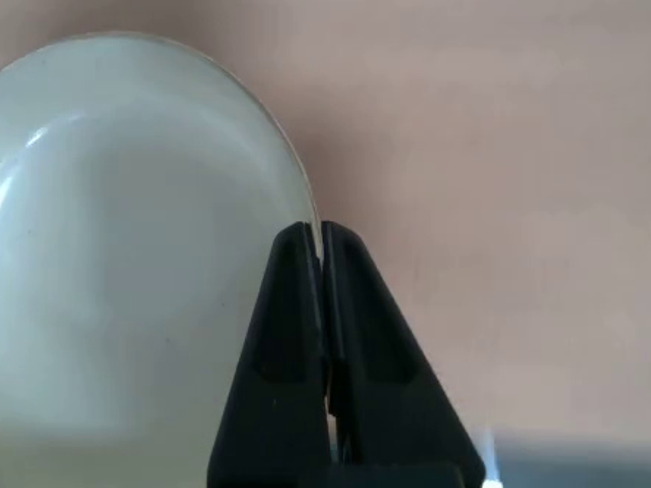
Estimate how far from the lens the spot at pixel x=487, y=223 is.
Around 8.5 inches.
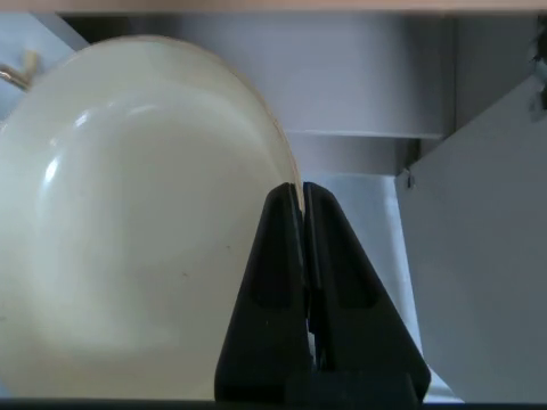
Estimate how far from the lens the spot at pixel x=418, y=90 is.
Around 21.6 inches.
